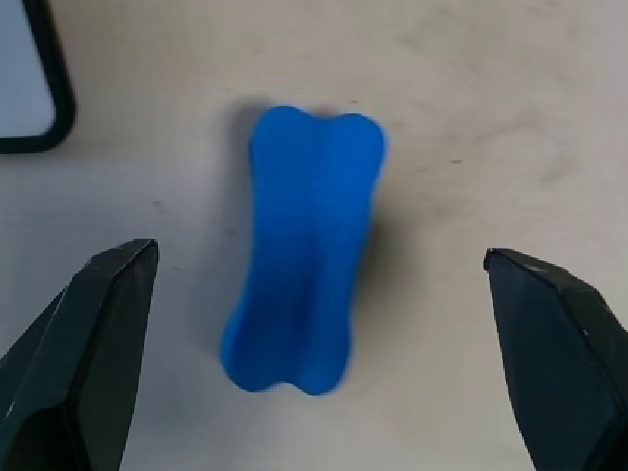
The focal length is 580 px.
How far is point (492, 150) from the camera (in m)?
0.155
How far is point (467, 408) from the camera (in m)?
0.152
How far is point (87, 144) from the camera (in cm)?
15.9
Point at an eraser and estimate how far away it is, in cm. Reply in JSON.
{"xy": [304, 248], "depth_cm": 14.0}
